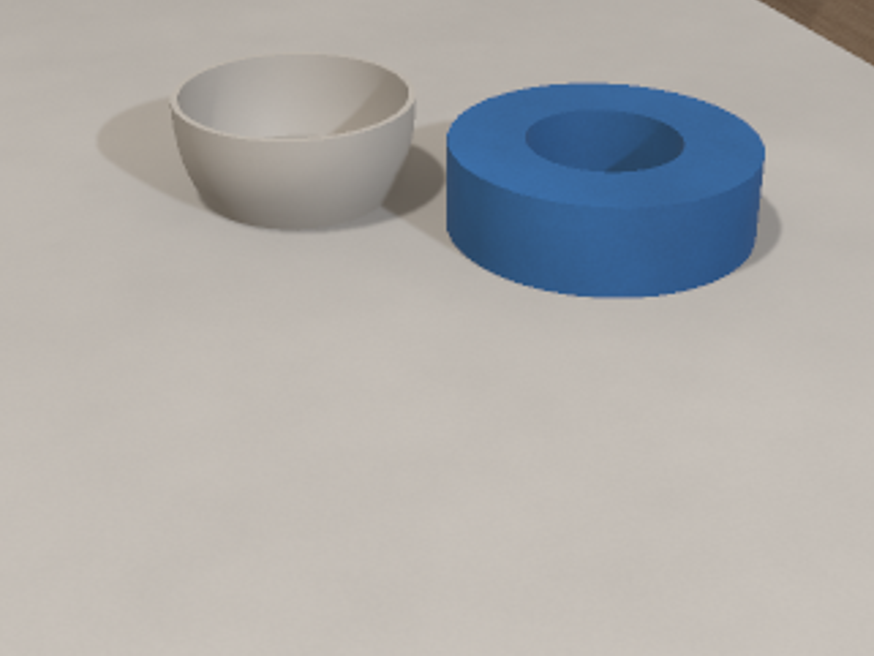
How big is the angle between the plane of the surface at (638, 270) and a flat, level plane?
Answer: 90°
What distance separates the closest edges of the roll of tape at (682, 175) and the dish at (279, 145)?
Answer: 0.9 centimetres
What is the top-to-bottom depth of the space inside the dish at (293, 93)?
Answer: 1.8 centimetres
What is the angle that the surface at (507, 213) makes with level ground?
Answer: 90°
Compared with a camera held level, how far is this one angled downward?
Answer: 30°
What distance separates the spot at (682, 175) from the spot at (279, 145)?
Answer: 7.8 centimetres
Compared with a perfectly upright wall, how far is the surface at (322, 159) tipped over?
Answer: 4°
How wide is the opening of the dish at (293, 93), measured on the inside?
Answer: 4.9 centimetres
